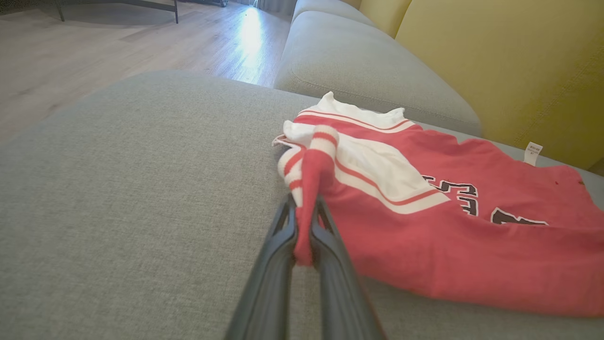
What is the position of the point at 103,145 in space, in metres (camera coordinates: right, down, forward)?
(-0.179, -0.032, 0.202)

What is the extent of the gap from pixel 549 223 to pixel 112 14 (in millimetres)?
2476

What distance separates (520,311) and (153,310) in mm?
245

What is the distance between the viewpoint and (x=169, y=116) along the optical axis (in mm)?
248

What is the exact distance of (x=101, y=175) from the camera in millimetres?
176

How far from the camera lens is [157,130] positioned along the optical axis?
22.8 centimetres

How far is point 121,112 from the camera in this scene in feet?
0.802

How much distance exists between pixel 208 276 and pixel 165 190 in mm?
79

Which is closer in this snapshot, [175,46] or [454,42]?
[454,42]

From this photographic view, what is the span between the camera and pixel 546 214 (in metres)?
0.234

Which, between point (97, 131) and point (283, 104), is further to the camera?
point (283, 104)

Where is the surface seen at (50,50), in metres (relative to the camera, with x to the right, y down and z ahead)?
(-1.231, -0.640, 1.046)

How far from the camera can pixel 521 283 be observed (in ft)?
0.503

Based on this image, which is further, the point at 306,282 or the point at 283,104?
the point at 283,104

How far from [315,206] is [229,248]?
8.5 centimetres

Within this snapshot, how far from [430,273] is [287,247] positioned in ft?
0.389

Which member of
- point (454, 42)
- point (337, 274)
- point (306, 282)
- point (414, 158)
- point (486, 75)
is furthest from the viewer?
point (454, 42)

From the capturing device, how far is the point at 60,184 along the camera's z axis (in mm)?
165

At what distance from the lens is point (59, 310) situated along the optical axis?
0.113m

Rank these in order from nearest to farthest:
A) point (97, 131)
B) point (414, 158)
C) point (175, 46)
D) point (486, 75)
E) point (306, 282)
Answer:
point (306, 282)
point (97, 131)
point (414, 158)
point (486, 75)
point (175, 46)

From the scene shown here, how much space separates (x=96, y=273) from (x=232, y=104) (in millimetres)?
228

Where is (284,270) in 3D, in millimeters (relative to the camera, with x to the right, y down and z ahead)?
(-5, 27, 68)

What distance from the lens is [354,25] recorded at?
1105 millimetres
